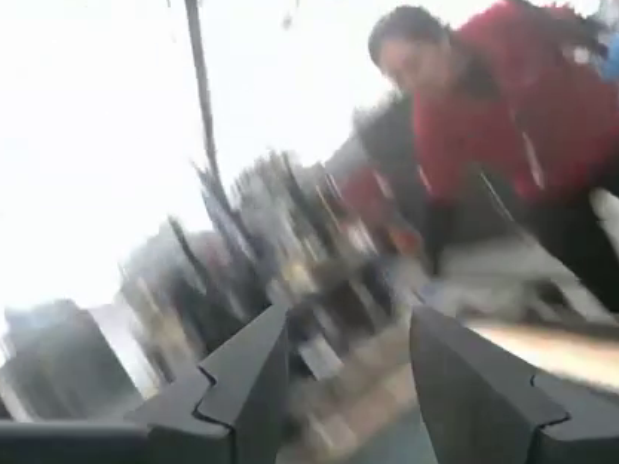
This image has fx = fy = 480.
Input: From the camera, how far is the spot at (346,15) (m)?
Output: Maybe 2.925 metres.
Input: How much farther from the viewer is the spot at (452,417) than the spot at (529,429) (m)?
Output: About 0.023 metres further away.
Input: If I'm looking through this camera, how far away is the spot at (273,424) (m)?
Output: It's roughly 0.085 metres from the lens.
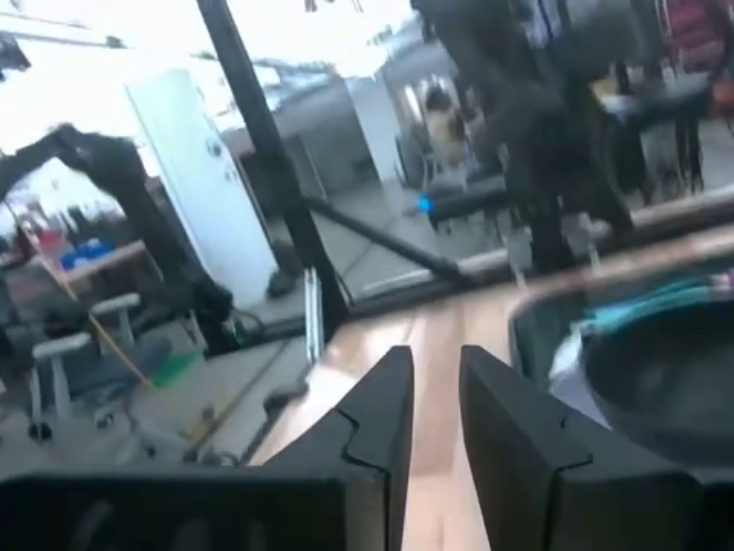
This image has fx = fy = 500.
Input: From the camera, how far is the spot at (539,482) (m)?
Output: Maybe 0.062 metres.
Input: How much farther from the viewer is the spot at (341,80) than the spot at (731,462) (m)?
Output: About 4.313 metres further away.
Input: If I'm looking through this camera, how far away is the spot at (263,170) (m)?
Output: It's roughly 0.806 metres from the lens.
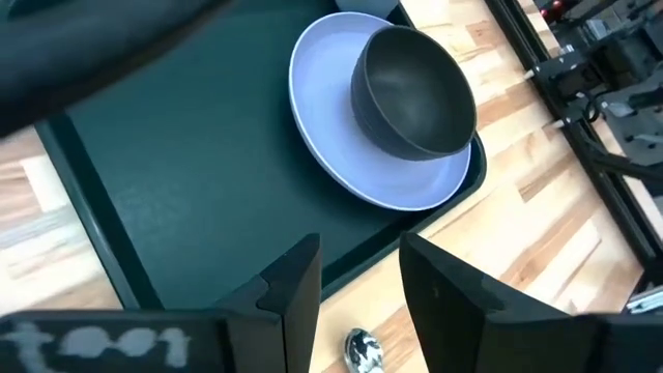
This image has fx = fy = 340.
Input: From the camera, how far is the spot at (340,162) (m)?
Output: Maybe 0.370 metres.
Input: How much farther from the viewer is the spot at (551,202) than the spot at (241,97) (m)?
Output: About 0.205 metres further away.
Input: If I'm looking through this camera, how far away is the spot at (532,52) (m)?
Output: It's roughly 0.648 metres from the lens.
